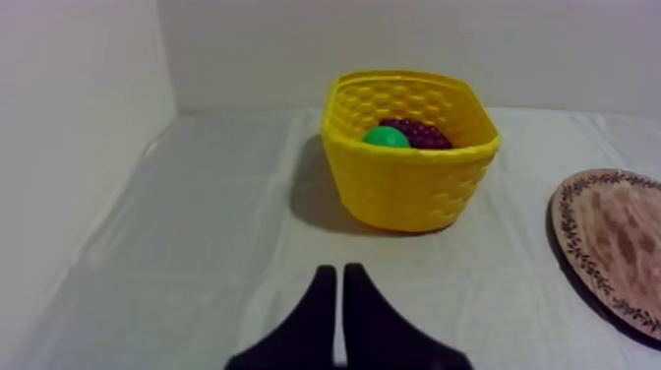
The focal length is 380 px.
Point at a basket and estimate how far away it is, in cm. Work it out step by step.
Pixel: (407, 186)
Edge pixels: (324, 143), (490, 159)
Apparent span = √((490 − 324)² + (159 − 143)²) = 167 px
Physical span ≈ 16.7 cm
Depth = focal length × physical span ÷ apparent span = 380 × 16.7 ÷ 167 = 38.0 cm
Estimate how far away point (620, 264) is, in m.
0.33
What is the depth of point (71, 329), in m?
0.33
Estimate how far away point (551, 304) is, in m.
0.31
